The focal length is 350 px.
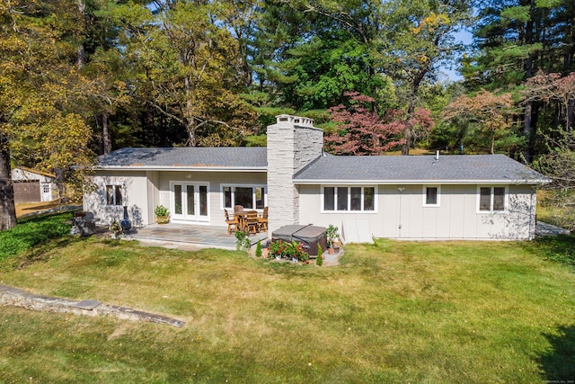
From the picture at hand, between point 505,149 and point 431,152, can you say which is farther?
point 431,152

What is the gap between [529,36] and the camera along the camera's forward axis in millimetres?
23891

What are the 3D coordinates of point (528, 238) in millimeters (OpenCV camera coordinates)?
(9149, 1772, 13352)

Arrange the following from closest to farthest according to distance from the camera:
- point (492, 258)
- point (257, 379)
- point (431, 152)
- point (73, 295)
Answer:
1. point (257, 379)
2. point (73, 295)
3. point (492, 258)
4. point (431, 152)

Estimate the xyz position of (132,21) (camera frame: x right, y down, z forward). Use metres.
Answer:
(-9.95, -10.96, 22.59)

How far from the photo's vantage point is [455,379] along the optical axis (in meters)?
5.86

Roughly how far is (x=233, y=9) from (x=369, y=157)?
15.6 m

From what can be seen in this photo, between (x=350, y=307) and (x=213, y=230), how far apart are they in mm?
8271

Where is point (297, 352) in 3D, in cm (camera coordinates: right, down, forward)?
(20, 308, 679)

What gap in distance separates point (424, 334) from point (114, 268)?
9240 mm

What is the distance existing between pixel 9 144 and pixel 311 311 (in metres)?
12.8

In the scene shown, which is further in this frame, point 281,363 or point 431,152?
point 431,152

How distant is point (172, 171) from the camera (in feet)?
52.6

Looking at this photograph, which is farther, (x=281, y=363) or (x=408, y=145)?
(x=408, y=145)

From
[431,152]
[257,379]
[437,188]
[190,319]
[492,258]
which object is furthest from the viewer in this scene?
[431,152]

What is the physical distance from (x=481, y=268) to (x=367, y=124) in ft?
49.3

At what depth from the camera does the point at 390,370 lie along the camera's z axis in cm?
615

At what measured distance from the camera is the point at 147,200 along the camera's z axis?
16047 mm

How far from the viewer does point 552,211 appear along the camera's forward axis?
40.1ft

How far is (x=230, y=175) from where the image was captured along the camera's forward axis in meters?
15.5

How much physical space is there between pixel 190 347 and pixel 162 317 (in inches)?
56.8

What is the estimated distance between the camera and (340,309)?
8281 mm

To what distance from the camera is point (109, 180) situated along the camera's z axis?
1638 cm
